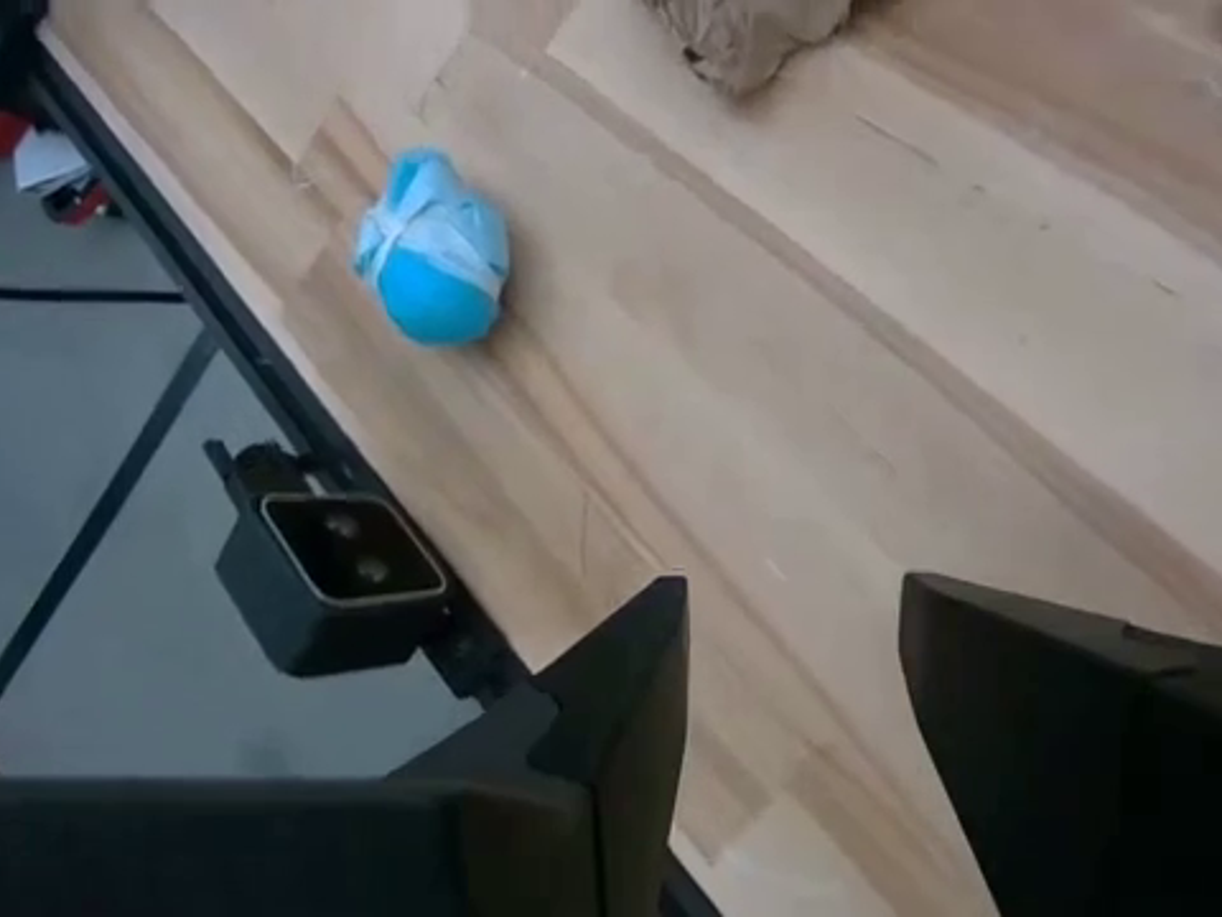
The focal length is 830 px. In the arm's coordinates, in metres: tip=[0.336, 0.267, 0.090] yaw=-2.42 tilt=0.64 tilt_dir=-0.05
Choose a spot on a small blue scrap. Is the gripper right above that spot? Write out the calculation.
Small blue scrap: pixel (434, 240)
Spot straight below the gripper: (951, 567)
Gap right in the picture ≈ -0.135 m
Gap up in the picture ≈ 0.089 m
Picture right, in the arm's axes = (cos(yaw), sin(yaw)) = (cos(-2.42), sin(-2.42)) = (-0.751, -0.661)
Picture up, in the arm's axes = (-sin(yaw), cos(yaw)) = (0.661, -0.751)
Move = gap right × picture right + gap up × picture up = -0.135 × (-0.751, -0.661) + 0.089 × (0.661, -0.751) = (0.160, 0.022) m
New position = tip + move = (0.336, 0.267) + (0.160, 0.022) = (0.496, 0.289) m
Length of the move = √(0.160² + 0.022²) = 0.162 m
Lined up (within 0.02 m)? 0.162 ≥ 0.02, so no
